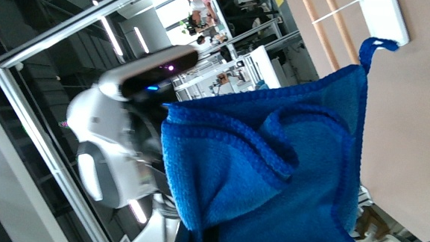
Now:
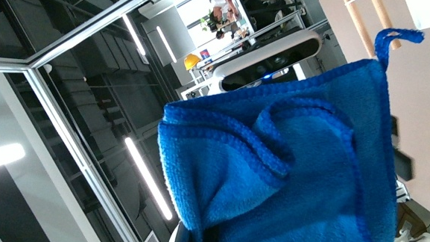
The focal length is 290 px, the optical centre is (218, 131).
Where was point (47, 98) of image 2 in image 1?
[17, 98]
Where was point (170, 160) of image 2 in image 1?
moved
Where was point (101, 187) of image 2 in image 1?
[73, 190]
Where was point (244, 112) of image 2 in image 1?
moved
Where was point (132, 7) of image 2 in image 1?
[112, 10]
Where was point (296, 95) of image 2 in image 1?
moved
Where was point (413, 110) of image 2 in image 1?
[374, 121]
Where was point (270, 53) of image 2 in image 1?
moved
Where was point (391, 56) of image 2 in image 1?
hidden
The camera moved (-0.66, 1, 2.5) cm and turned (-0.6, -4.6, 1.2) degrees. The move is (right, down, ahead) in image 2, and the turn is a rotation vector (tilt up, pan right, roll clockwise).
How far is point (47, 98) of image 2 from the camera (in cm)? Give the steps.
Match in image 1: (17, 98)
Lens distortion: small
Corrected for the turn = (17, 98) rotated by (0.6, 4.6, -1.2) degrees = (49, 100)
Parallax in x = 49 - 47 = 2 px, too small to triangulate
Depth by eye ≈ 120.8 cm
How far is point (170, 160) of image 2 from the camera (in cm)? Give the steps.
Match in image 1: it moved, so can't triangulate
Depth by eye ≈ 13.3 cm
